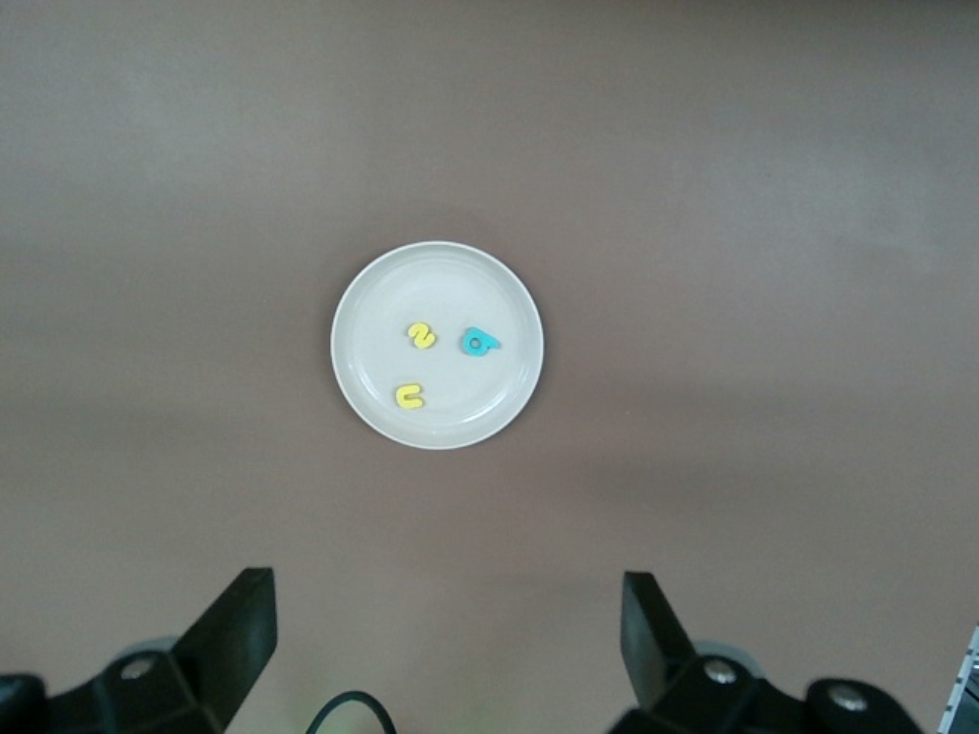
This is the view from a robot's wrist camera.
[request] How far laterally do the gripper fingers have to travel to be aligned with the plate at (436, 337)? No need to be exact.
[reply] 4 cm left
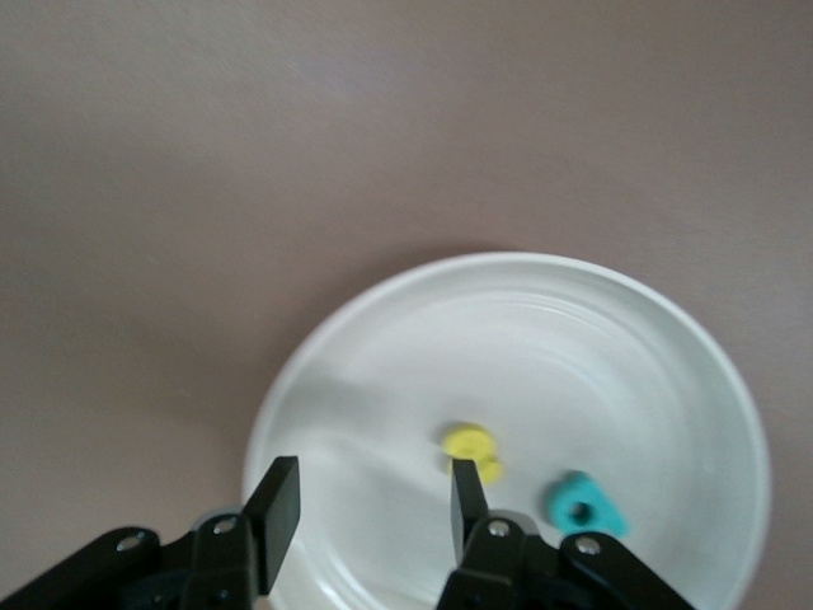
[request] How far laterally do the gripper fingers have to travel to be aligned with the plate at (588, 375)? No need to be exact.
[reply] 8 cm right
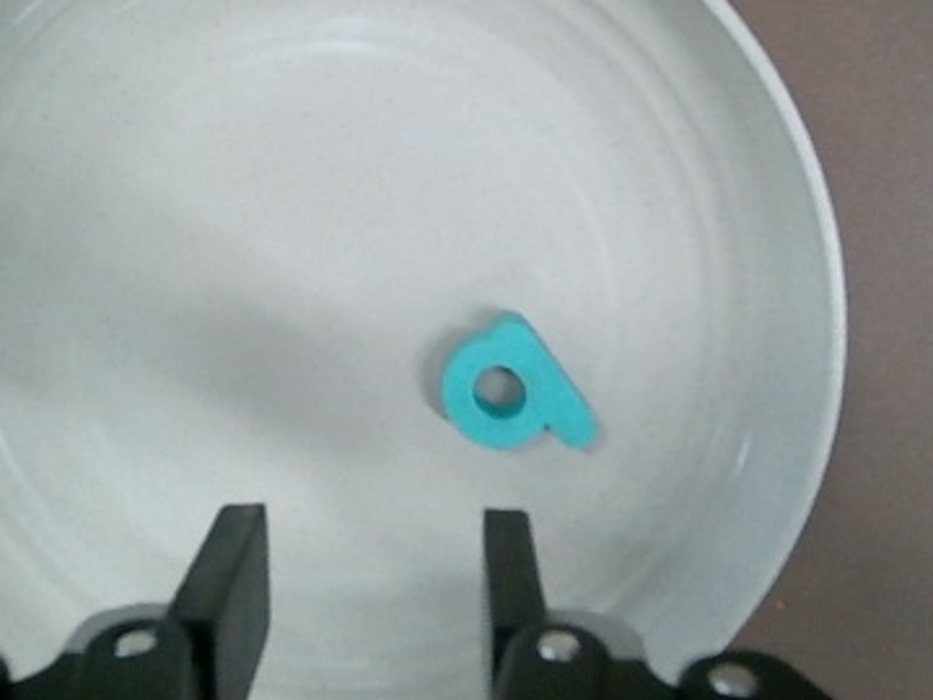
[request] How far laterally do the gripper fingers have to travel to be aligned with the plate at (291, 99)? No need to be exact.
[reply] 2 cm left
